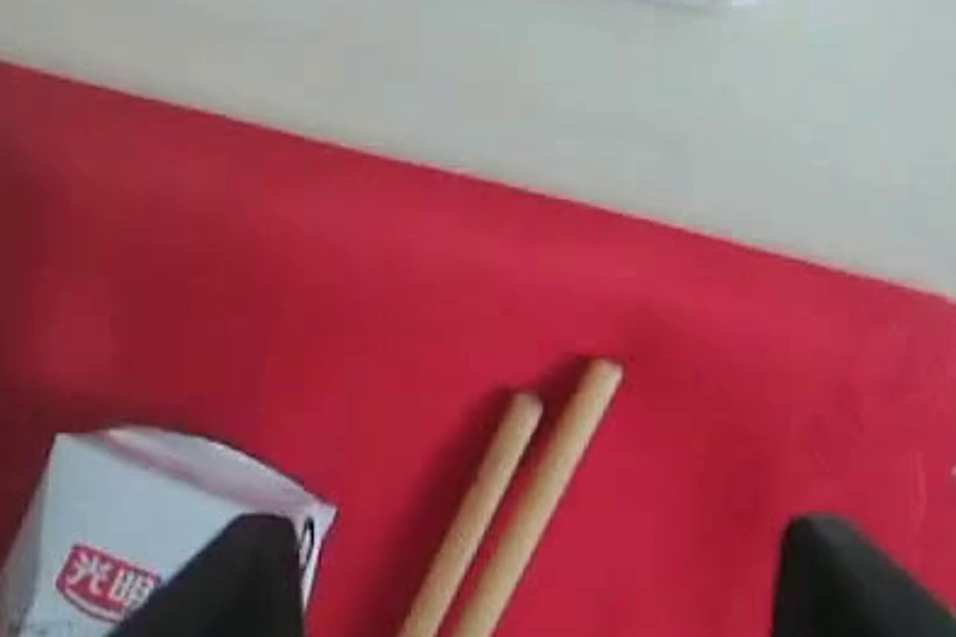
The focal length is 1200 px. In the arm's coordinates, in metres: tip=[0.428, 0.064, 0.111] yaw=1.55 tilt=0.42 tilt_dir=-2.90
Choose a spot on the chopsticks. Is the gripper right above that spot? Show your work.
Chopsticks: pixel (478, 609)
Where the gripper would land: (597, 467)
Gap right in the image ~ -0.023 m
Gap up in the image ~ -0.027 m
Image right, in the arm's axes = (cos(yaw), sin(yaw)) = (cos(1.55), sin(1.55)) = (0.021, 1.000)
Image up, in the arm's axes = (-sin(yaw), cos(yaw)) = (-1.000, 0.021)
Move = gap right * image right + gap up * image up = -0.023 * (0.021, 1.000) + (-0.027) * (-1.000, 0.021) = (0.027, -0.024) m
New position = tip + move = (0.428, 0.064) + (0.027, -0.024) = (0.455, 0.040) m
Length of the move = sqrt(0.027**2 + (-0.024)**2) = 0.036 m
Lined up (within 0.02 m)? 0.036 >= 0.02, so no
